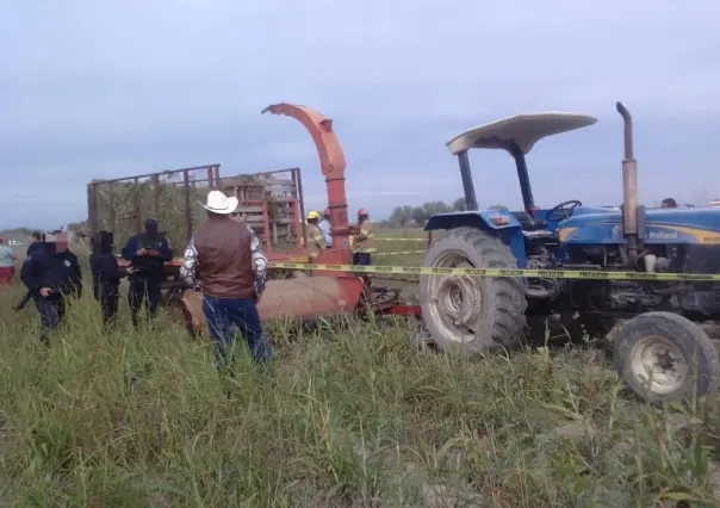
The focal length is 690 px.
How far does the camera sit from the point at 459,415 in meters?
4.02

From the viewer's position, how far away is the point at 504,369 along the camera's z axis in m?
4.63

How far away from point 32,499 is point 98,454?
19.7 inches

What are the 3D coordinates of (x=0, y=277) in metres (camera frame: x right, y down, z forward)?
(-6.27, 0.41, 12.07)

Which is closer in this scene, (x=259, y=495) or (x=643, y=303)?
(x=259, y=495)

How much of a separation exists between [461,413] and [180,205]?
23.8 ft

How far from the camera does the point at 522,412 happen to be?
3.90 meters

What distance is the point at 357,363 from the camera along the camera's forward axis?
470cm

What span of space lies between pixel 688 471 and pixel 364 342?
240cm

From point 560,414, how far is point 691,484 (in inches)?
41.2

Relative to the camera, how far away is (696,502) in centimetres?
288

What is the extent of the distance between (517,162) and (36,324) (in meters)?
4.87

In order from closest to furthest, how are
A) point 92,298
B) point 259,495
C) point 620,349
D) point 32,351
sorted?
point 259,495, point 620,349, point 32,351, point 92,298

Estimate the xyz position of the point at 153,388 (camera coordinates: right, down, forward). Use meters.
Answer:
(-1.32, 0.86, 4.41)

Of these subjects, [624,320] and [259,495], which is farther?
[624,320]

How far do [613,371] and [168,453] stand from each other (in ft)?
9.58

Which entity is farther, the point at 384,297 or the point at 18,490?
the point at 384,297

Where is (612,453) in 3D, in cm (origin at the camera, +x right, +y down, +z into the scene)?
(121, 96, 333)

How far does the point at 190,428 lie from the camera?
12.8 ft

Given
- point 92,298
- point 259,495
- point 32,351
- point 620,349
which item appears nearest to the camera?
point 259,495

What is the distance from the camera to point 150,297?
7777 mm

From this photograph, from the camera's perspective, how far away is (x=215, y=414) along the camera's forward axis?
390 centimetres

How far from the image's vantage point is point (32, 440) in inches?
148
